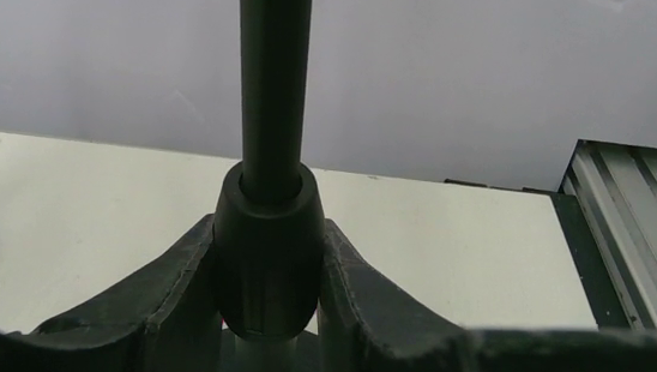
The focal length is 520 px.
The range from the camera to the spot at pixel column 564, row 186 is 39.6 cm.
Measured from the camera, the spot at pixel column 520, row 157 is 39.0 cm away.
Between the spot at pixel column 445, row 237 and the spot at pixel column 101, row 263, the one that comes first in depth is the spot at pixel column 101, row 263.
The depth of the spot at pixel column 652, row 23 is 32.7 cm.
